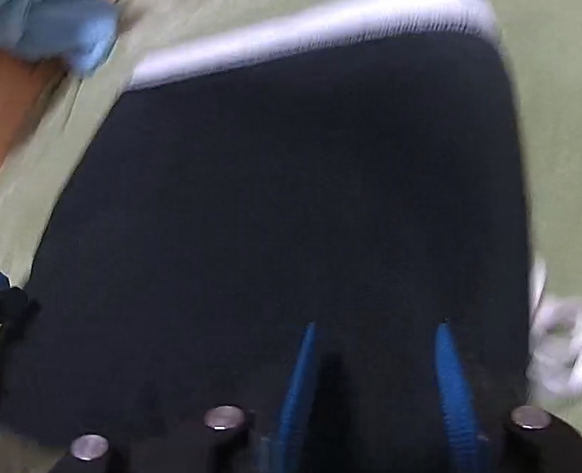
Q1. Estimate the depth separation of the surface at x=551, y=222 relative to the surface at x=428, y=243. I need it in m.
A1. 0.039

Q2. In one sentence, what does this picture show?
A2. It shows a slightly blurry view of a black item with a white edge spread out on a greenish surface, with blue gripper fingers in front of it.

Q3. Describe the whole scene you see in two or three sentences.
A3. A large black item, which looks like fabric, with a white band along its far edge lies on a greenish surface. Two blue gripper fingers and some metal bolts show at the bottom of the view. Something blue is at the top left, and a white, cord-like bundle is at the right edge.

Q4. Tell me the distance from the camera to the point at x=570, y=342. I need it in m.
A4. 0.153

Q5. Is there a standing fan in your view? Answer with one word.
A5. No

